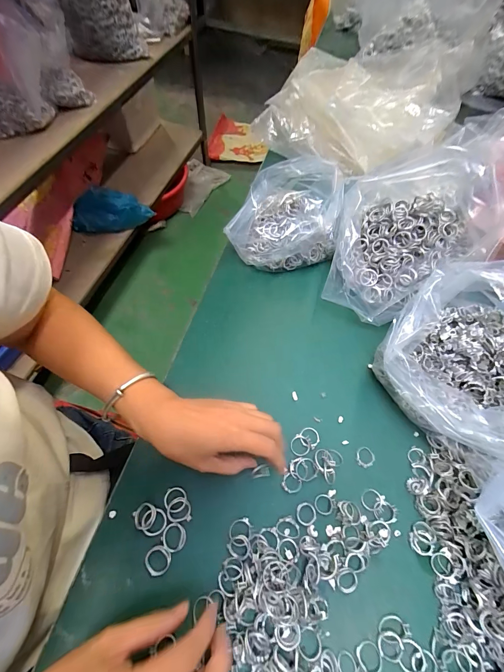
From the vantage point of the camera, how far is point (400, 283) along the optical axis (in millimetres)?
386

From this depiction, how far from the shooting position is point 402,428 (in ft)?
1.14

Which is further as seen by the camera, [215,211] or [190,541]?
[215,211]

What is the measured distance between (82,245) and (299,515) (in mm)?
1167

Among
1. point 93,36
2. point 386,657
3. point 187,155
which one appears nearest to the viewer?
point 386,657

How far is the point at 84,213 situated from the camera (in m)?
1.09

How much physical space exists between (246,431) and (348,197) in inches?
12.57

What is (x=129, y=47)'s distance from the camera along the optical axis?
35.05 inches

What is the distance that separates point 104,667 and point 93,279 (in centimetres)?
108.1

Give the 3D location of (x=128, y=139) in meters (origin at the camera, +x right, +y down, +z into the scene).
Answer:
(-0.519, -0.826, 1.261)

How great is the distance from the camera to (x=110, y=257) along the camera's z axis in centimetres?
109.8

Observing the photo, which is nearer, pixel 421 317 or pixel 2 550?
pixel 2 550

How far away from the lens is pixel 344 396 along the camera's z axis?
36.1 centimetres

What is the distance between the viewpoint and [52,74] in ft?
2.64

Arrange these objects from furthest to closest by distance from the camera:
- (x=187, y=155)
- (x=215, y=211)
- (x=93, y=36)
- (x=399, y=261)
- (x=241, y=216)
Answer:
(x=215, y=211), (x=187, y=155), (x=93, y=36), (x=241, y=216), (x=399, y=261)

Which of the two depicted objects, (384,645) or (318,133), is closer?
(384,645)

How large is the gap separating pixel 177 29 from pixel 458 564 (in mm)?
1458

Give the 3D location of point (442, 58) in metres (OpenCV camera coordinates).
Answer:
(0.391, -0.570, 0.615)

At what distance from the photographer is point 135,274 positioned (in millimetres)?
1354

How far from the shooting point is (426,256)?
0.40 meters

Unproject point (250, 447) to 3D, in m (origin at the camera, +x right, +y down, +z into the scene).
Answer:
(-0.002, 0.097, 0.262)

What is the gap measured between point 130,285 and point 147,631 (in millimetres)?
1300

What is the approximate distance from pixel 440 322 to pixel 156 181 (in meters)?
1.32
